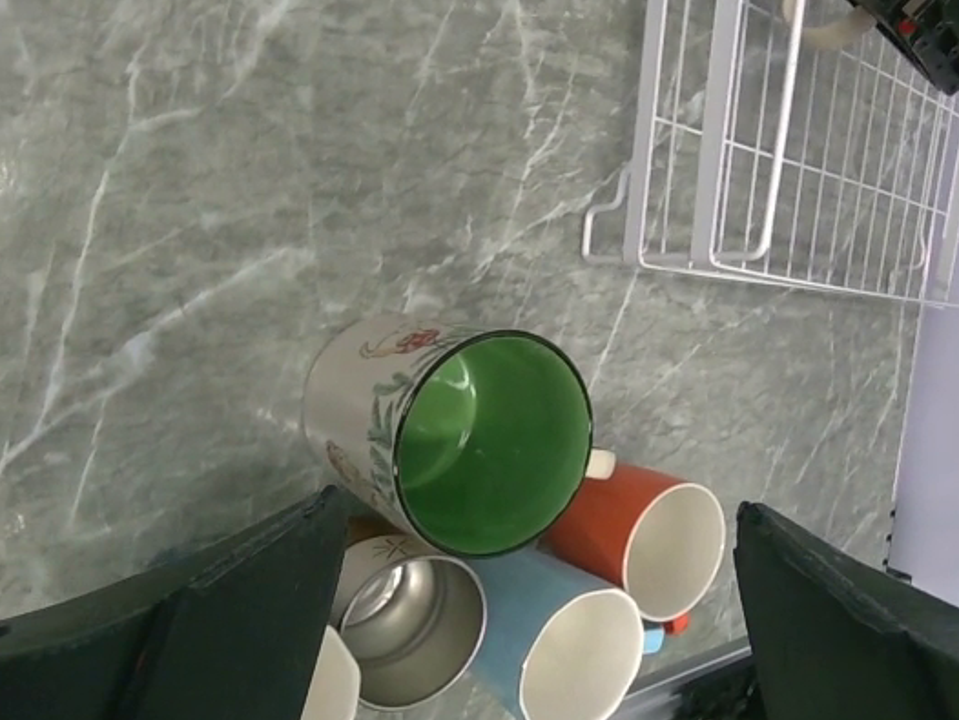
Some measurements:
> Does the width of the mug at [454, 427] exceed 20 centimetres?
No
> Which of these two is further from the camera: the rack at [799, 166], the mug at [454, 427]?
The rack
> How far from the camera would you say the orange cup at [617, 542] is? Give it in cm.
38.6 centimetres
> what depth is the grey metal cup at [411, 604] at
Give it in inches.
15.6 inches
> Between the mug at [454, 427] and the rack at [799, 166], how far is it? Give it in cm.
37.0 centimetres
